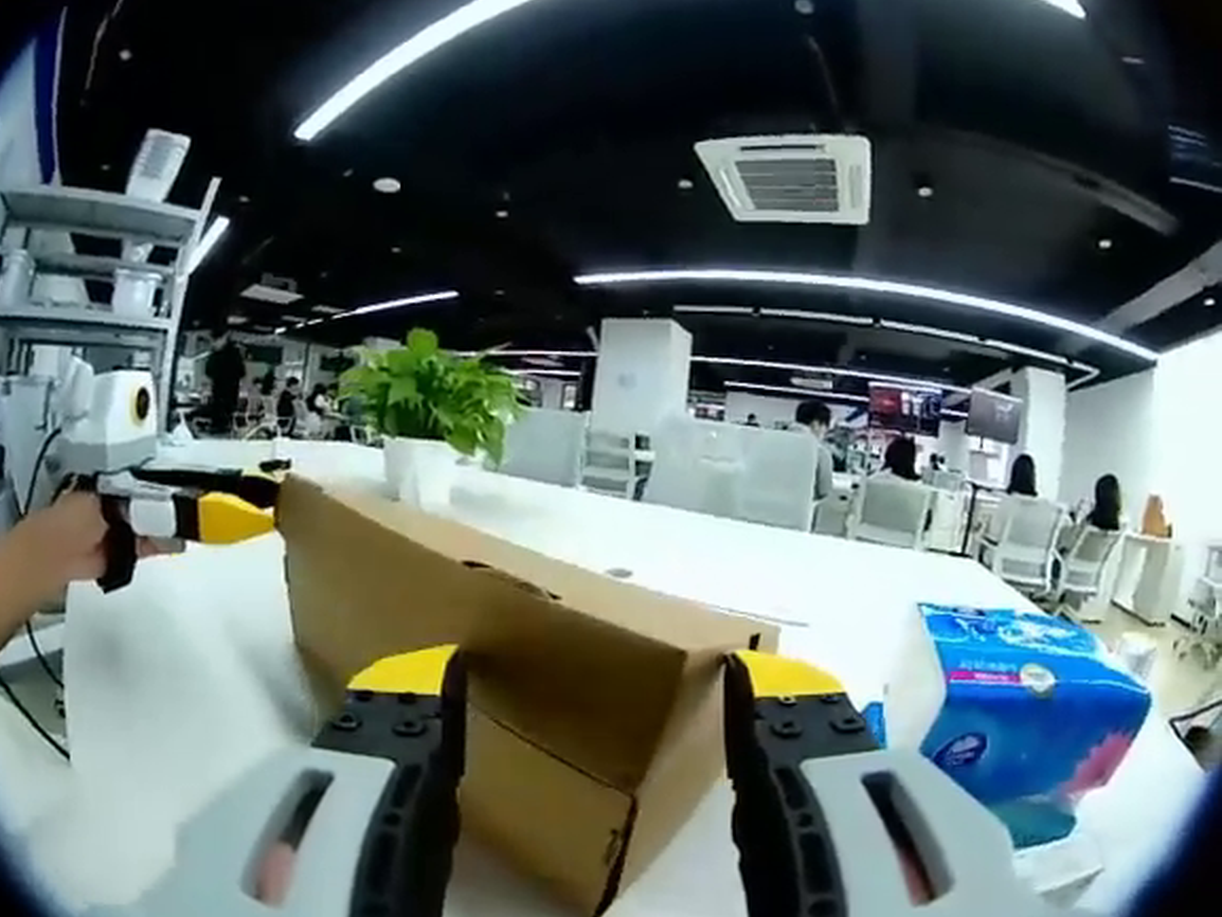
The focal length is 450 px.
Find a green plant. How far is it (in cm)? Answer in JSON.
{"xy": [420, 392], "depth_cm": 75.7}
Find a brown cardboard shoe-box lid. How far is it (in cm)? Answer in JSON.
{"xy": [594, 670], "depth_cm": 10.4}
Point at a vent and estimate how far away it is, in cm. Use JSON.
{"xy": [801, 181], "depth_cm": 195.0}
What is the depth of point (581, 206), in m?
3.060
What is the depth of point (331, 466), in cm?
108.6
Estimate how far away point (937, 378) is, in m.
4.383
